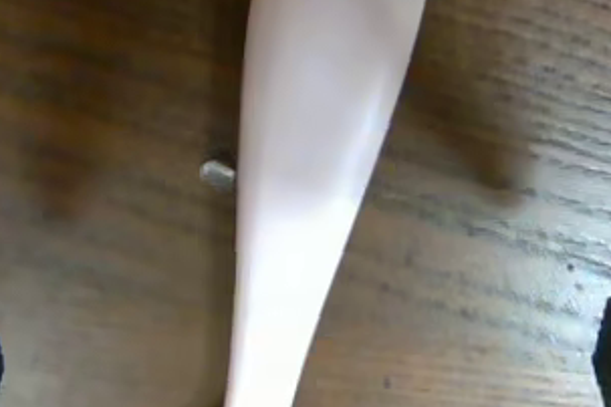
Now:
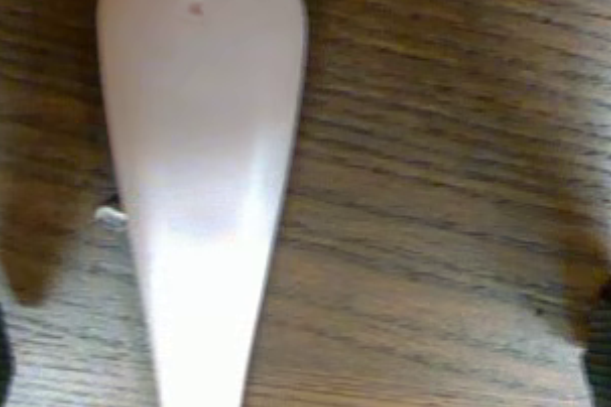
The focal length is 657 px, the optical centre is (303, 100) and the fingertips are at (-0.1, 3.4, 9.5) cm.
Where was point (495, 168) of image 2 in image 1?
[547, 130]
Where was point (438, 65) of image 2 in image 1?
[517, 39]
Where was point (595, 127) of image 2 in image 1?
out of view
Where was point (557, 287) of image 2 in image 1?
[590, 244]
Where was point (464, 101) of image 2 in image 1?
[533, 71]
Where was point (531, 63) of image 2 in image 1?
[589, 42]
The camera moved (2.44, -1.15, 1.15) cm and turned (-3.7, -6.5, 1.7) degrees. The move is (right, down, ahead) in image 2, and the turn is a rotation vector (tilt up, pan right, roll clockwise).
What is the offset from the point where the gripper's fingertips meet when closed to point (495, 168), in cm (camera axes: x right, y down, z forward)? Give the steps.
In image 1: (547, 130)
Lens distortion: small
Without the rotation = (547, 130) rotated by (3.7, 6.5, -1.7) degrees = (636, 79)
Disparity in x = 636 − 495 = 141 px
Pixels from centre = 636 − 303 = 333 px
Depth = (focal length × move right − pixels from centre × move ahead) / disparity = (657 × 2.44 − 333 × 1.15) / 141 = (1603.08 − 382.95) / 141 = 1220.13 / 141 = 8.7 cm
Right of the camera = (x − centre x) × depth / focal length = (495 − 303) × 8.7 / 657 = 2.5 cm
Down from the camera = (y − centre y) × depth / focal length = (168 − 100) × 8.7 / 657 = 0.9 cm
Offset = (right, down, depth) − fingertips = (2.5, 0.9, 8.7) − (-0.1, 3.4, 9.5) = (2.6, -2.5, -0.8) cm
Between the fingers? no
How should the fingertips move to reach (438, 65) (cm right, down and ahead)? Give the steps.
In image 1: (517, 39)
Lens distortion: small
Without the rotation = (517, 39) rotated by (3.7, 6.5, -1.7) degrees = (603, -16)
Disparity in x = 603 − 438 = 165 px
Pixels from centre = 603 − 303 = 300 px
Depth = (focal length × move right − pixels from centre × move ahead) / disparity = (657 × 2.44 − 300 × 1.15) / 165 = (1603.08 − 345) / 165 = 1258.08 / 165 = 7.6 cm
Right of the camera = (x − centre x) × depth / focal length = (438 − 303) × 7.6 / 657 = 1.6 cm
Down from the camera = (y − centre y) × depth / focal length = (65 − 100) × 7.6 / 657 = -0.4 cm
Offset = (right, down, depth) − fingertips = (1.6, -0.4, 7.6) − (-0.1, 3.4, 9.5) = (1.7, -3.8, -1.9) cm
Between the fingers? no
